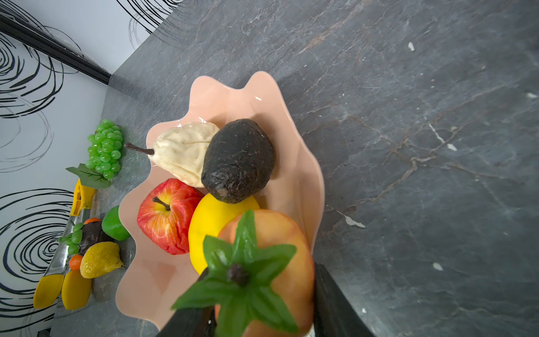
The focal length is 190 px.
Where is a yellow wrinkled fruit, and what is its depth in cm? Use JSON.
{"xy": [102, 260], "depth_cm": 31.5}
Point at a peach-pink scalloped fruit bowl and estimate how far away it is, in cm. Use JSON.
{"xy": [160, 275], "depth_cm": 21.1}
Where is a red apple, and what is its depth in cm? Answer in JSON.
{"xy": [169, 205], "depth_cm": 18.3}
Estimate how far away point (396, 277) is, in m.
0.134
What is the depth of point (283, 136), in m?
0.158
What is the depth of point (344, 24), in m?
0.204
